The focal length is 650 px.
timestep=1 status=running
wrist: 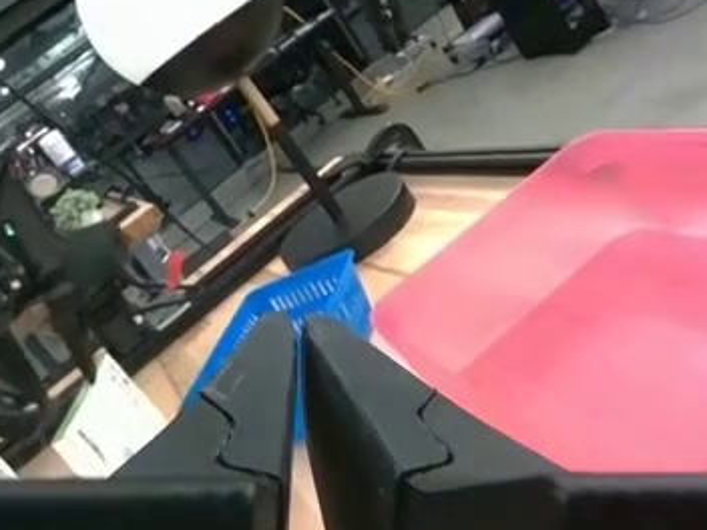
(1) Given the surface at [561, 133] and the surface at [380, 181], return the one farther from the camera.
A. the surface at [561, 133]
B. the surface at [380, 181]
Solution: A. the surface at [561, 133]
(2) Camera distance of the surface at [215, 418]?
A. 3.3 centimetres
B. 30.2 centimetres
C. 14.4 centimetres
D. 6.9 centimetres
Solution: D. 6.9 centimetres
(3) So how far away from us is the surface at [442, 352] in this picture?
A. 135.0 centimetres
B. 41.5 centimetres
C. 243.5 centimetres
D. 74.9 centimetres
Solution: B. 41.5 centimetres
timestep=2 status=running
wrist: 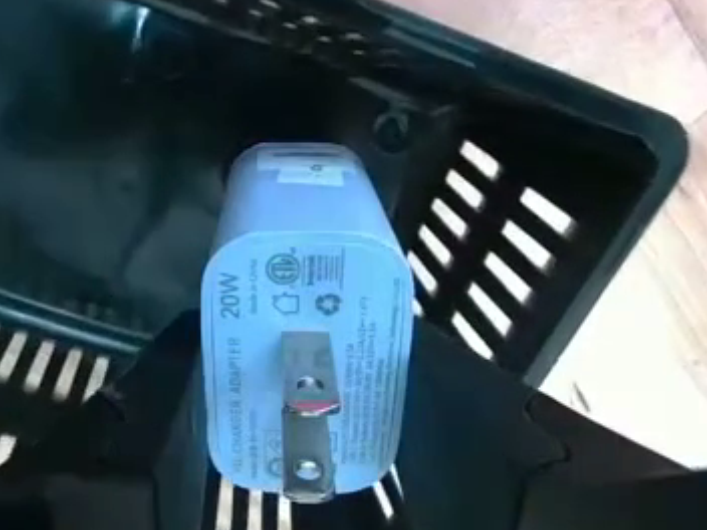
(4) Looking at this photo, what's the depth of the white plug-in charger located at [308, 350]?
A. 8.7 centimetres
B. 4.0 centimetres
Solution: A. 8.7 centimetres
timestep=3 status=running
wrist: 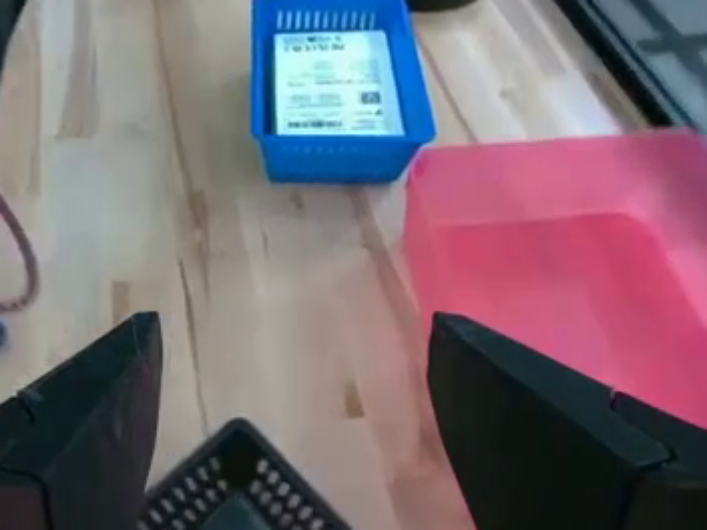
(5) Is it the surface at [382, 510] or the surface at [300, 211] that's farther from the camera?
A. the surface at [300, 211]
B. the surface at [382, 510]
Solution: A. the surface at [300, 211]
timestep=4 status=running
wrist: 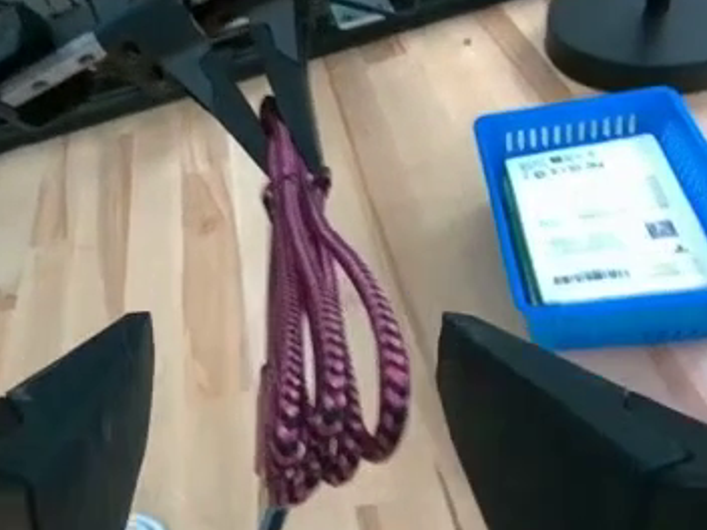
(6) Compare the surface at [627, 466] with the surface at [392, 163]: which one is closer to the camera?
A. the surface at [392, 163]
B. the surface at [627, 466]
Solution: B. the surface at [627, 466]
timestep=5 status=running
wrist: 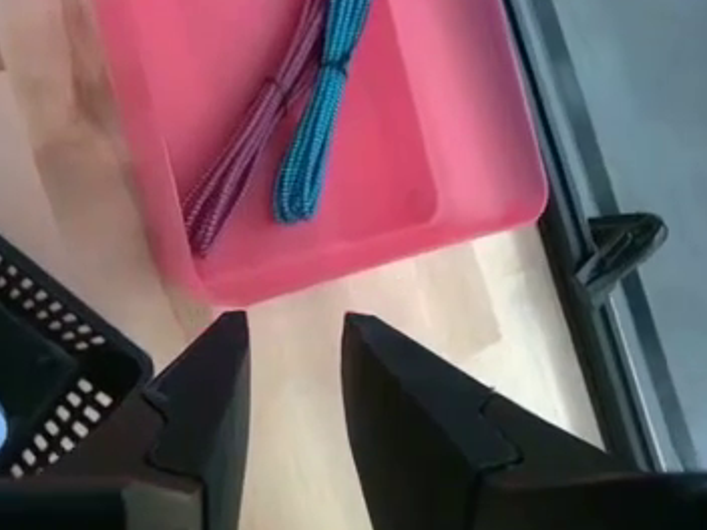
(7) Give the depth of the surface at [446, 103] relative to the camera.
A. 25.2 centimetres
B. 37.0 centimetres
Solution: B. 37.0 centimetres
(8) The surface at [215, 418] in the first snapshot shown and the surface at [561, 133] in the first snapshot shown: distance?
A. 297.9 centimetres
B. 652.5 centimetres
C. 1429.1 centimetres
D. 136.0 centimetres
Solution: A. 297.9 centimetres
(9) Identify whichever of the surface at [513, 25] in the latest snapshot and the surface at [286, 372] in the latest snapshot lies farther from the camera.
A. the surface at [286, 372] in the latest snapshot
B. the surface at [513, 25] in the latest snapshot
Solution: B. the surface at [513, 25] in the latest snapshot
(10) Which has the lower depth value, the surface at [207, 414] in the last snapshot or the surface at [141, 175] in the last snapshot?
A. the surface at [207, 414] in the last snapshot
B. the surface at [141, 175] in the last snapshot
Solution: A. the surface at [207, 414] in the last snapshot
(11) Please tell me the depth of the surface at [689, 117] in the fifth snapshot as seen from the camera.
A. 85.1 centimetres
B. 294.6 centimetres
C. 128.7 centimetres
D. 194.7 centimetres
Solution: D. 194.7 centimetres
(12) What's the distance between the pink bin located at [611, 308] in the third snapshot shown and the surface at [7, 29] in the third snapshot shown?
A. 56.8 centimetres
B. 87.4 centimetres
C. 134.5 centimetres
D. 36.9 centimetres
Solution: D. 36.9 centimetres
